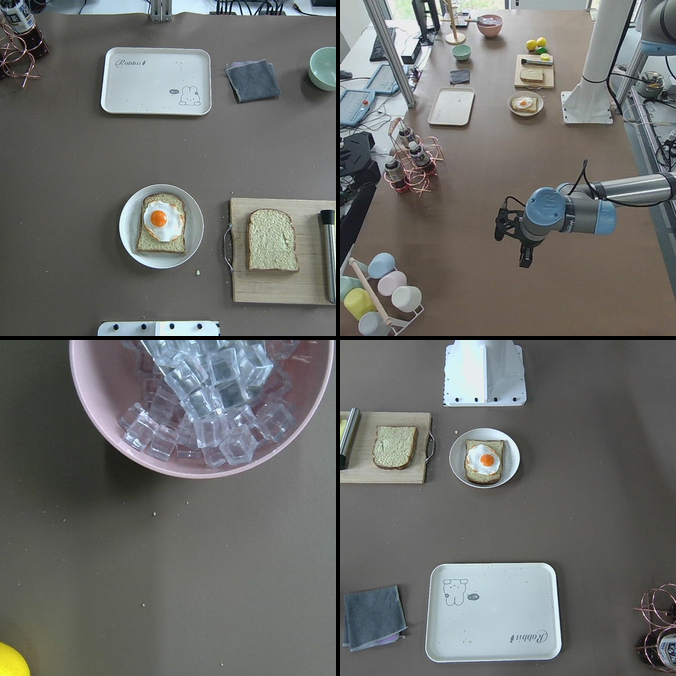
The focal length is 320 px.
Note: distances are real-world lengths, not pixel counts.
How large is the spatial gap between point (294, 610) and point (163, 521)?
6.64 inches

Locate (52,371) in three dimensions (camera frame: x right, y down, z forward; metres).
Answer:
(-0.123, -0.146, 0.355)

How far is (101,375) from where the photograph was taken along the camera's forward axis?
0.29m

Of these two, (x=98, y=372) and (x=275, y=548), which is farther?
(x=275, y=548)

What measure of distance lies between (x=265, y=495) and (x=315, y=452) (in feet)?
0.22

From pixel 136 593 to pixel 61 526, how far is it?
110 millimetres

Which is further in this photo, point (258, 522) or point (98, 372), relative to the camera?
point (258, 522)

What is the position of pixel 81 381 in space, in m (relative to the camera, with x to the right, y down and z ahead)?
(-0.068, -0.099, 0.259)

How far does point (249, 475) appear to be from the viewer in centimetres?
33.5

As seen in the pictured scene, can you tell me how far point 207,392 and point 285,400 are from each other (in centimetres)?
7.4

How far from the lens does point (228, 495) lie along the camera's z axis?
0.34m

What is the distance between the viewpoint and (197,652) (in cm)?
35.0

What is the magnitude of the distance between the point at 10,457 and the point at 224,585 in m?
0.27

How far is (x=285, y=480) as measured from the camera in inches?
13.02

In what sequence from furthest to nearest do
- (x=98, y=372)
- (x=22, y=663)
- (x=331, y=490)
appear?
(x=22, y=663) → (x=331, y=490) → (x=98, y=372)

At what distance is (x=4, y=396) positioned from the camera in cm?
36.2

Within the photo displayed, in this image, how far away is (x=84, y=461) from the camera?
1.164ft

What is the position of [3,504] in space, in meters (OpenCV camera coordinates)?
(-0.180, -0.004, 0.367)

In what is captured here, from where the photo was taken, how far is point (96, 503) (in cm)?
35.5

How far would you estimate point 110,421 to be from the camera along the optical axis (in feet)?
0.92

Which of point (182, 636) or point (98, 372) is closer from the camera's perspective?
point (98, 372)

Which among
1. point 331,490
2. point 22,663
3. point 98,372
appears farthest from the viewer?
point 22,663

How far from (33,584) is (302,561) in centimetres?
29.2
